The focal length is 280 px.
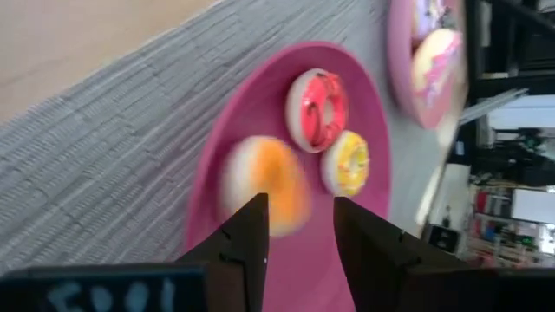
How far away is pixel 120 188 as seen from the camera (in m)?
0.122

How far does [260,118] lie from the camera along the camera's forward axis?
16.8 cm

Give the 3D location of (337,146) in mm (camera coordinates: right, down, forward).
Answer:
(42, -9, 203)

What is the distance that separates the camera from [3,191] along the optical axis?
0.308ft

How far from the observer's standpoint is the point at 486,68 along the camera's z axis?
63.9 cm

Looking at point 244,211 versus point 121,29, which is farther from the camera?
point 121,29

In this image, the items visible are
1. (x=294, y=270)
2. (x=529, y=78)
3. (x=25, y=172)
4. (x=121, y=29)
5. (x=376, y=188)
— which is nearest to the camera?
(x=25, y=172)

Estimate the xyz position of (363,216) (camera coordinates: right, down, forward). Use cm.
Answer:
(2.6, 1.8, 8.6)

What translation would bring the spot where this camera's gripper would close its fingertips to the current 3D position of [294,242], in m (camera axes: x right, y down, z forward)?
(0.001, 0.043, 0.101)

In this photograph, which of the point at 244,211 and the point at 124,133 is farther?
the point at 124,133

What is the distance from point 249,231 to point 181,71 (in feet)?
0.337

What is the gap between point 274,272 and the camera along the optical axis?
7.48 inches

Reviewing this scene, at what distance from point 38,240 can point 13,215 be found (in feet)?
0.040

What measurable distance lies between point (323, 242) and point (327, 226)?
0.044 ft

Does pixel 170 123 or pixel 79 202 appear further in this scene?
pixel 170 123

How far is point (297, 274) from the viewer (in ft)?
0.679

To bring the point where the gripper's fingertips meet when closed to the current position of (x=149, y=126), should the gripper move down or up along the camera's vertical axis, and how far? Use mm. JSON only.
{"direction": "up", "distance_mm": 34}

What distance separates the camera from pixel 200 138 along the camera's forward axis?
148 millimetres

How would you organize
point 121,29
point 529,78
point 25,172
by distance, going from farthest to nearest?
point 529,78 → point 121,29 → point 25,172

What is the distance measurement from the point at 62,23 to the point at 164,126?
0.177 feet

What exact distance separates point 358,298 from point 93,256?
10.4cm

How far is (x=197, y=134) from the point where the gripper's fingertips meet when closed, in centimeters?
7.2

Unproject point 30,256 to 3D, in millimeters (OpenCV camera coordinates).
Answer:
(-89, 35, 99)

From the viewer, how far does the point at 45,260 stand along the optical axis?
0.100 meters

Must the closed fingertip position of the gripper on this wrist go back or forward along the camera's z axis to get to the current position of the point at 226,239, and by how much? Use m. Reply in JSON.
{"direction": "back", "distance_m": 0.040}

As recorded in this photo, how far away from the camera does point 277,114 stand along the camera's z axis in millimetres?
179
